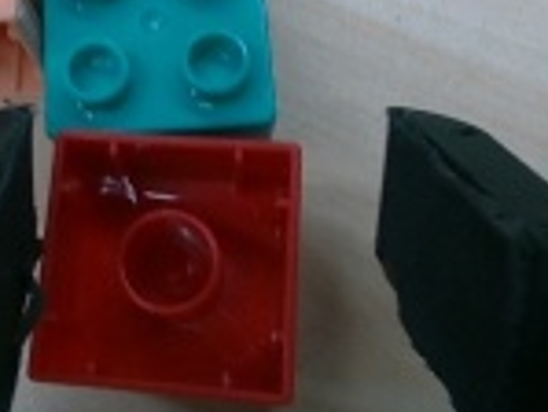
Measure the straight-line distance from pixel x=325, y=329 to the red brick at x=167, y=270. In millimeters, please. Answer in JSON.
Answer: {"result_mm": 28}
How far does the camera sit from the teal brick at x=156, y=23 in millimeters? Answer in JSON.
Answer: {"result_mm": 109}
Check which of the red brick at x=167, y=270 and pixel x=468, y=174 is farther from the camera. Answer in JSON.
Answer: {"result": "red brick at x=167, y=270"}
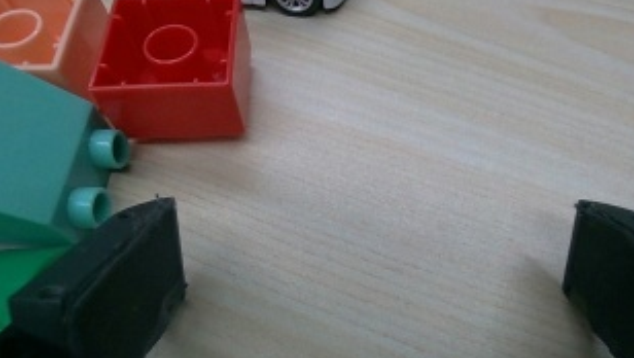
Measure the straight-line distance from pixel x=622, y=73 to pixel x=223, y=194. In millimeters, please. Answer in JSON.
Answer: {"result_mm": 119}
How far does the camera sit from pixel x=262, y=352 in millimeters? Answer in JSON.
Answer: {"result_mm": 93}
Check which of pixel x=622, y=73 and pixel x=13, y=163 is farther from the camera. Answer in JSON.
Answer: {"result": "pixel x=622, y=73"}
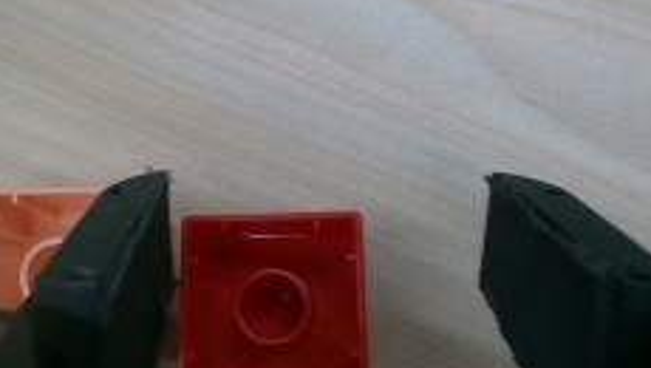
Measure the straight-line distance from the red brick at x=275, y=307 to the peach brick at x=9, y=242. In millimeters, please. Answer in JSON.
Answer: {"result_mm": 51}
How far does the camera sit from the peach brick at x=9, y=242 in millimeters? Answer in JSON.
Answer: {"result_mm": 110}
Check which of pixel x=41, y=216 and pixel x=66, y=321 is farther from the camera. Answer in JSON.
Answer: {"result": "pixel x=41, y=216"}
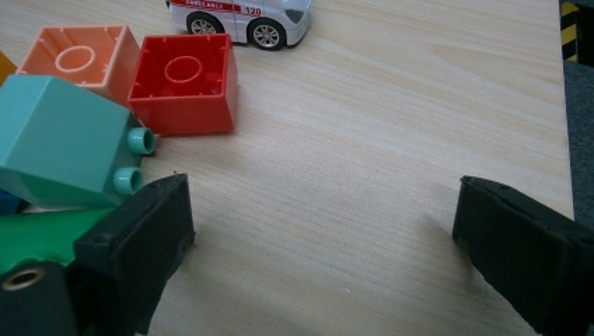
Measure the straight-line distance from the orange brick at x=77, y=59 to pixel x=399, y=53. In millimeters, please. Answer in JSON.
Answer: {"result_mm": 132}
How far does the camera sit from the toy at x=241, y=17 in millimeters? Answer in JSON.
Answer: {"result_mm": 130}
